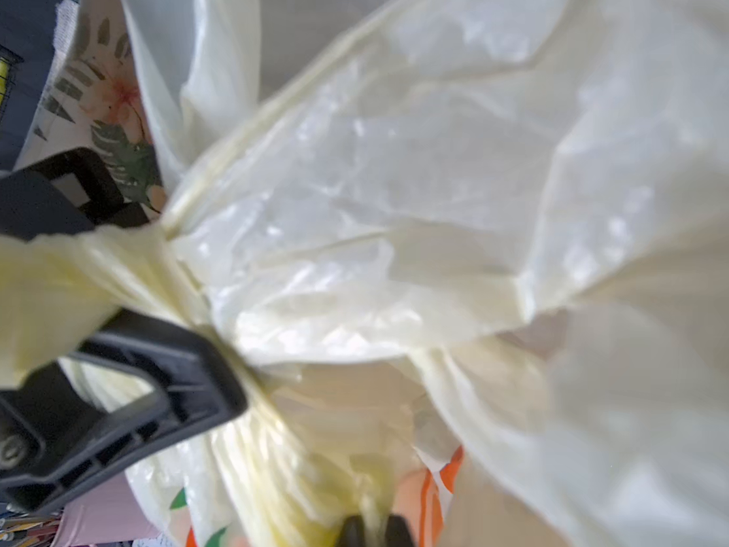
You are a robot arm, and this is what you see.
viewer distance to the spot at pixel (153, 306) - 74 mm
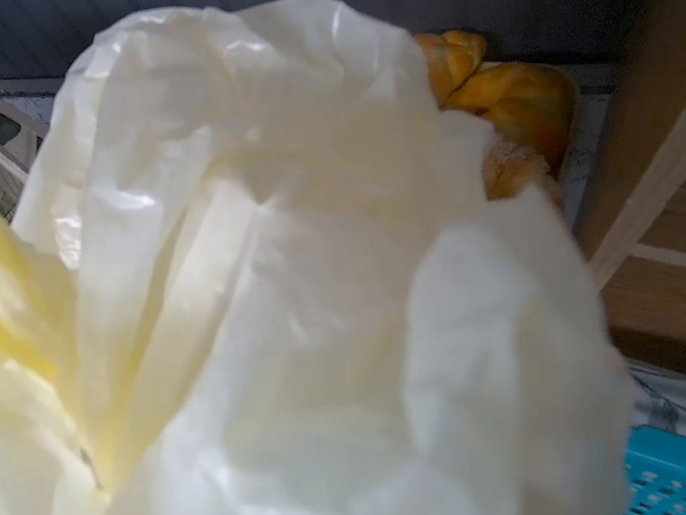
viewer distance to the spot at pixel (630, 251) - 267 mm
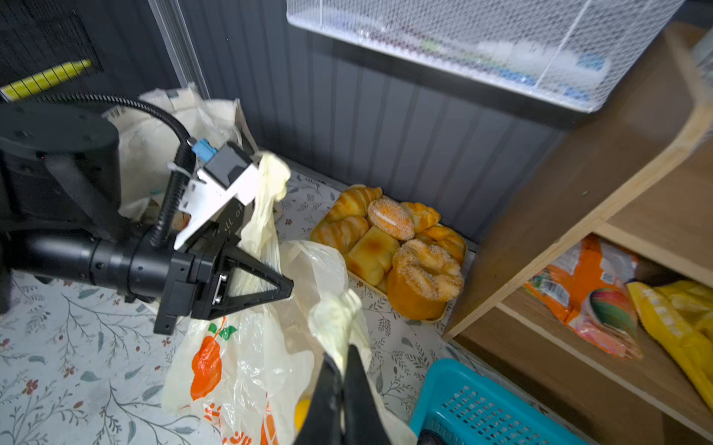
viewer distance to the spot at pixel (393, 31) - 330 mm
